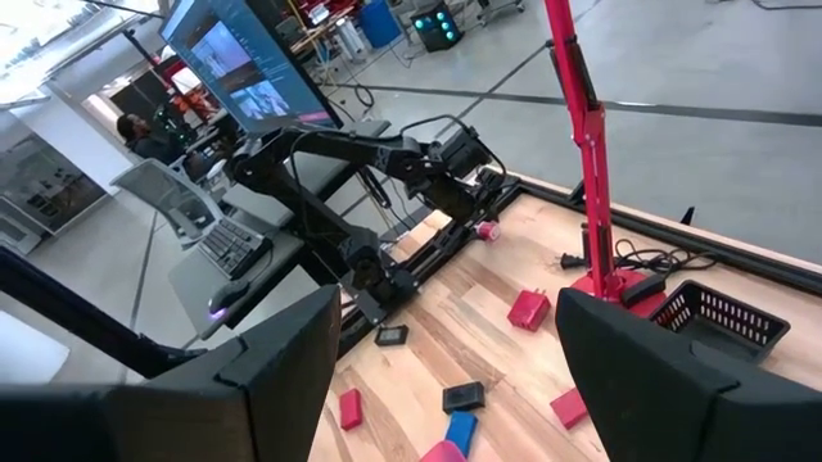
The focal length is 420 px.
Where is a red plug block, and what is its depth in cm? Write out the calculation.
Pixel: (532, 306)
Edges: (520, 328), (538, 291)
Span in the image = sqrt((538 - 520)**2 + (328 - 291)**2) = 41 px
Real span ~ 6.6 cm
Depth = focal length * real span / span in the image = 420 * 6.6 / 41 = 67.6 cm
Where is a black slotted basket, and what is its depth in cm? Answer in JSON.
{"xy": [700, 313], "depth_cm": 53.2}
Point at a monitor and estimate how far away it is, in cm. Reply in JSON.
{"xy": [221, 34], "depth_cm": 101.6}
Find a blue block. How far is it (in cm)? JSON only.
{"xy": [464, 421], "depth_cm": 58.6}
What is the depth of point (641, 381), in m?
0.072
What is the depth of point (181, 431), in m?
0.045
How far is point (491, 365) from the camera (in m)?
0.647
